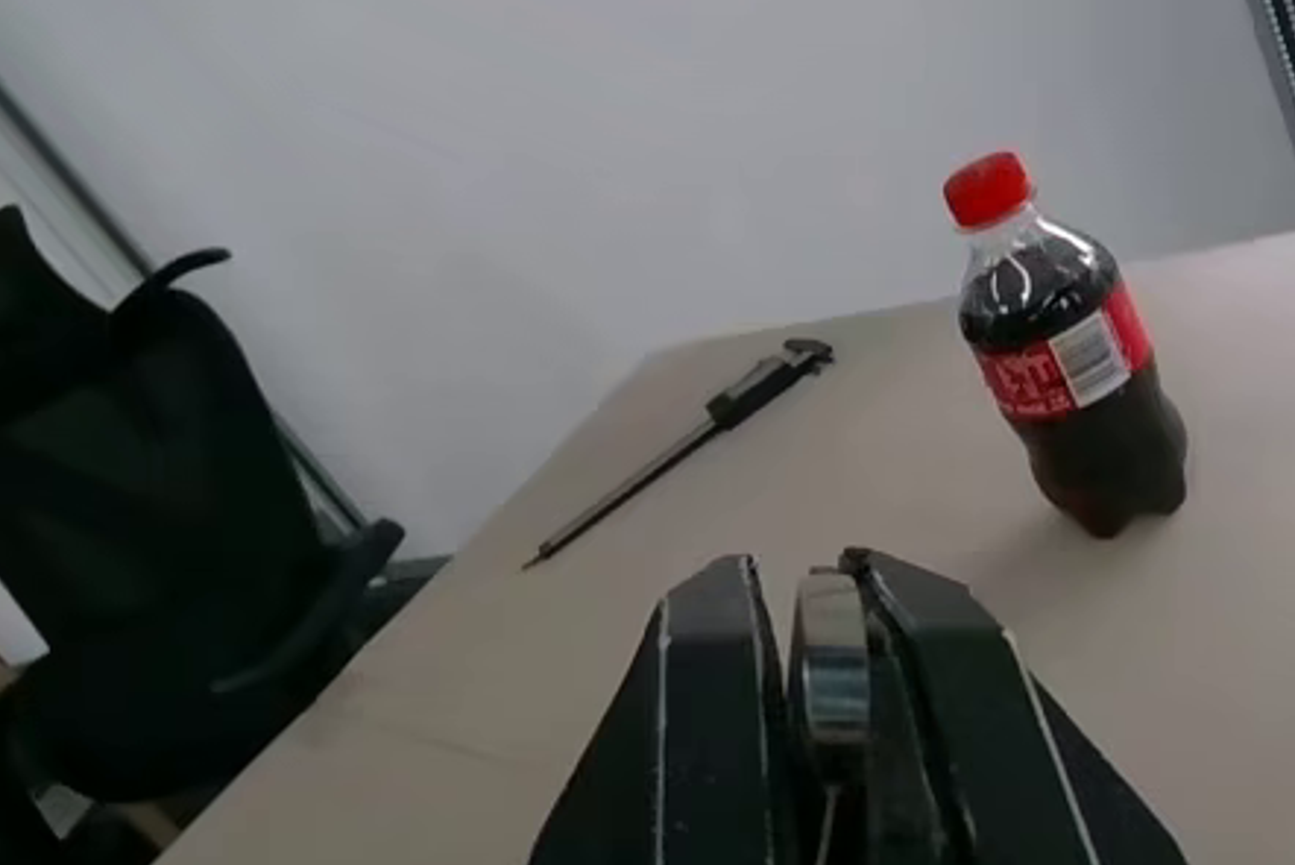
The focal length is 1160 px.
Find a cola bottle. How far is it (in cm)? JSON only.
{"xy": [1053, 329], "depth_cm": 40.3}
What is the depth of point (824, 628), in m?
0.07
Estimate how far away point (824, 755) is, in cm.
6.9
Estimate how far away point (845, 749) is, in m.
0.07
